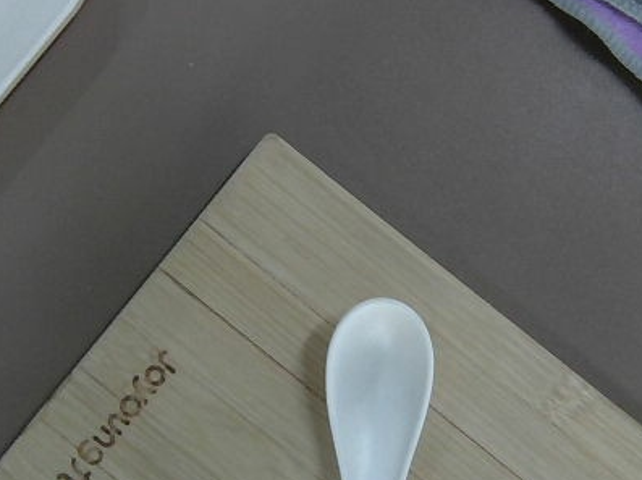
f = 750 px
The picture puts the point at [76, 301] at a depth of 28cm.
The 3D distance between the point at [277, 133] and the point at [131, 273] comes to 8cm.
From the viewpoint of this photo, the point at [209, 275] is 27cm away.
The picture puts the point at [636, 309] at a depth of 28cm.
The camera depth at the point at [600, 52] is 29cm.
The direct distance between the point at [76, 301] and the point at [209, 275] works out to 5cm.
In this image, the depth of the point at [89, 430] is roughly 26cm.
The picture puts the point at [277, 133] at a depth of 28cm.
